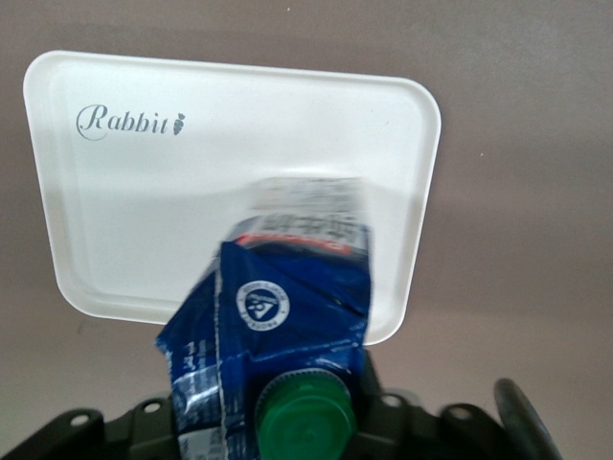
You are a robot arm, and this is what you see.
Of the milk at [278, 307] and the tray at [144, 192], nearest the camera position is the milk.
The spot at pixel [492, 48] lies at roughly 25 centimeters from the camera.
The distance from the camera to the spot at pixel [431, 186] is 29 centimeters.
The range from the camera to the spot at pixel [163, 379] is 37 centimeters.
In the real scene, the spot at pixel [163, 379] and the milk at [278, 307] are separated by 31 centimeters, point to point.
